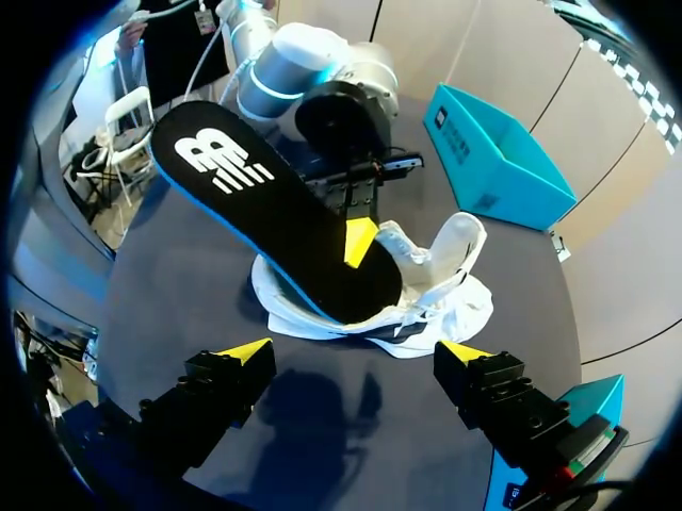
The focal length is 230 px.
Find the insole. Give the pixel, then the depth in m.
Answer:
(266,212), 0.116 m

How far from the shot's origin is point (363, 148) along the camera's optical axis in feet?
0.628

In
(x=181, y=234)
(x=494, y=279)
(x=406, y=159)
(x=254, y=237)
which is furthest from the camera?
(x=494, y=279)

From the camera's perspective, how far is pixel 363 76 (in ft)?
0.647

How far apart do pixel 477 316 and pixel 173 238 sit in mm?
448

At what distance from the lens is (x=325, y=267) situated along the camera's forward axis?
0.156 meters

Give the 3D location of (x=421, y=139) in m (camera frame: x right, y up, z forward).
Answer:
(0.166, 0.309, 0.491)

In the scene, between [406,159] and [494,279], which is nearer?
[406,159]

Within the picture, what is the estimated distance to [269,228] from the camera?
118 millimetres

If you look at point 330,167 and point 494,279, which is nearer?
point 330,167

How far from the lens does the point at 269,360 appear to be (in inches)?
3.83

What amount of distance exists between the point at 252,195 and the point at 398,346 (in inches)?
8.34

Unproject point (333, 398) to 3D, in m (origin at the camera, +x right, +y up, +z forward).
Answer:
(-0.026, -0.156, 0.220)

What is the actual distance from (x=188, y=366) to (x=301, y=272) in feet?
0.294

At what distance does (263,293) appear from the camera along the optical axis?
0.577 ft

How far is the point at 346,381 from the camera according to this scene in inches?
9.14

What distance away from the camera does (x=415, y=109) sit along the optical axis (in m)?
0.594

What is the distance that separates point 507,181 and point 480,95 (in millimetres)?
1580

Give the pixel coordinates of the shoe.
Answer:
(433, 294)
